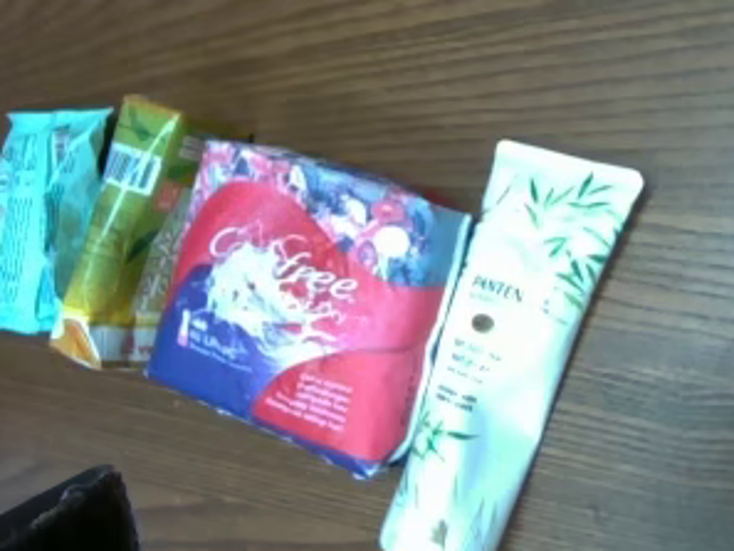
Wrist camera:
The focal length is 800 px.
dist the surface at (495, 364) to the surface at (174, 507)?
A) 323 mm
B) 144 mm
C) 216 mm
C)

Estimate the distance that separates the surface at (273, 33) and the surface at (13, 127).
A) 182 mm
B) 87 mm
A)

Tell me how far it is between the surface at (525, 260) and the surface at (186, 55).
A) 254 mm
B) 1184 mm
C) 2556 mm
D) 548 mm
A)

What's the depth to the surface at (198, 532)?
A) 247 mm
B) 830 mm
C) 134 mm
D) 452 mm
D)

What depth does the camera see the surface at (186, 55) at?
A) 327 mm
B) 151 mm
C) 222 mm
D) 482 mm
D)

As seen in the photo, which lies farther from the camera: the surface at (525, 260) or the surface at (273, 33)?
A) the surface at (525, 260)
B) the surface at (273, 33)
B)

